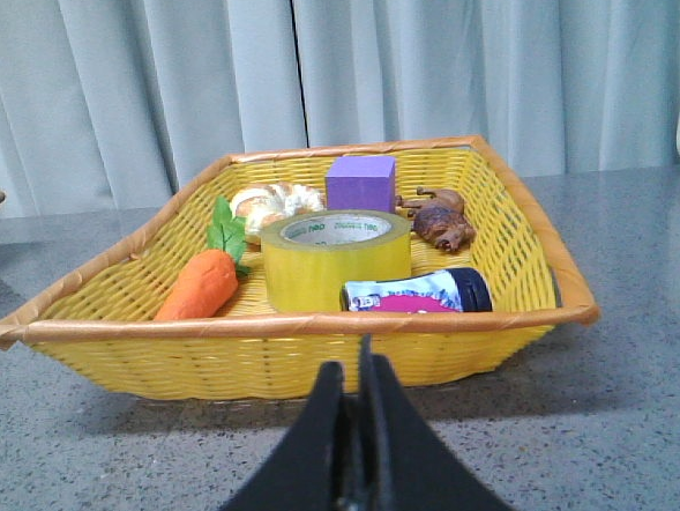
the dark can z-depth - 30.6cm
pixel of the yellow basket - (281, 355)
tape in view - yes
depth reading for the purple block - 51.0cm
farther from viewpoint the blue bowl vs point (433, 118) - blue bowl not visible
